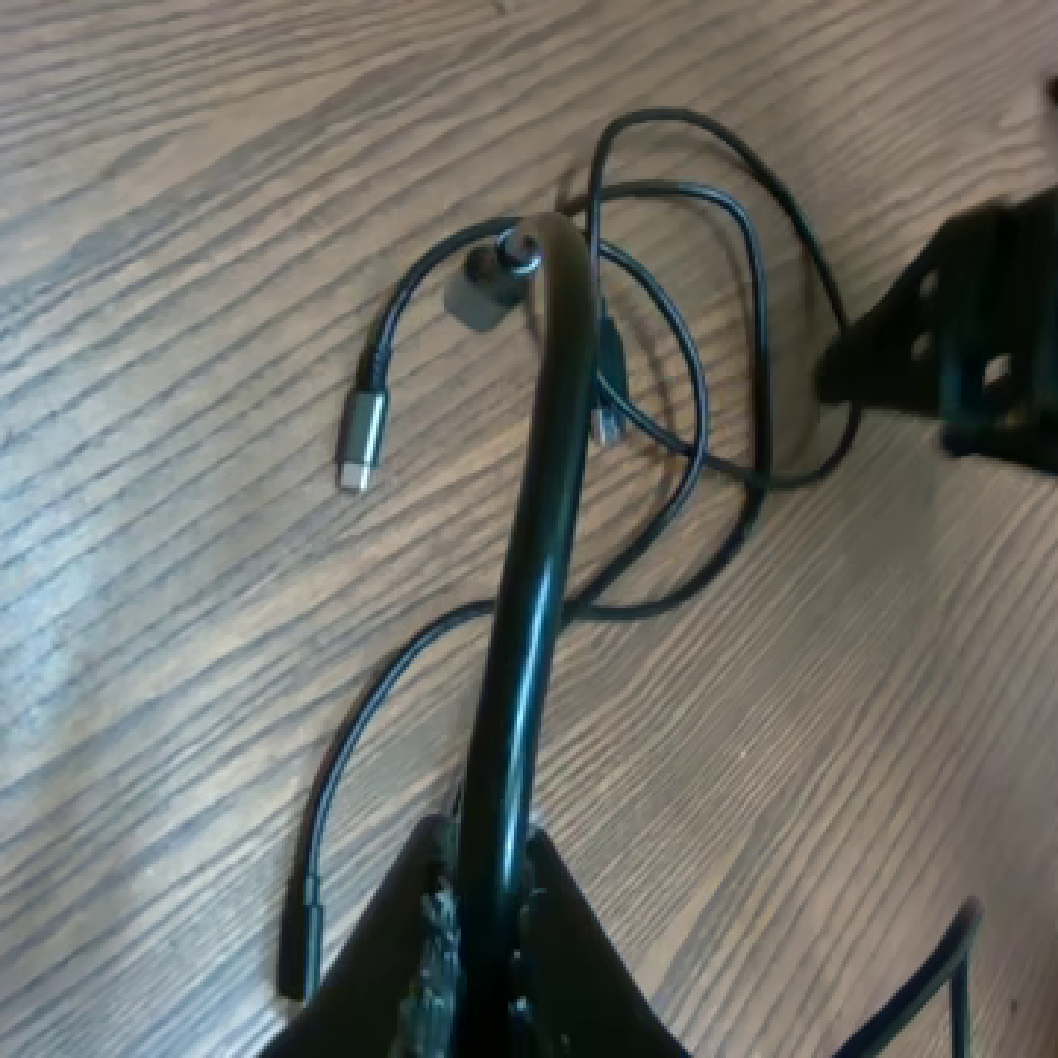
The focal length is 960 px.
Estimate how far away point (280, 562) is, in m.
0.260
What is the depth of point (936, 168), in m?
0.467
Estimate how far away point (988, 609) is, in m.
0.429
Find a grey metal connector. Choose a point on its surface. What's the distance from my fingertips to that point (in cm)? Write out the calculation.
Where the fingertips would meet: at (484, 868), depth ~ 9.5 cm
Grey metal connector: at (362, 427), depth ~ 27.5 cm
Forward = object depth - fingertip depth = 27.5 - 9.5 = 18.0 cm
Right of the fingertips ~ -3.7 cm
Down from the fingertips ~ -6.3 cm
Distance = sqrt(forward**2 + right**2 + down**2) = sqrt(18.0**2 + (-3.7)**2 + (-6.3)**2) = 19.4 cm
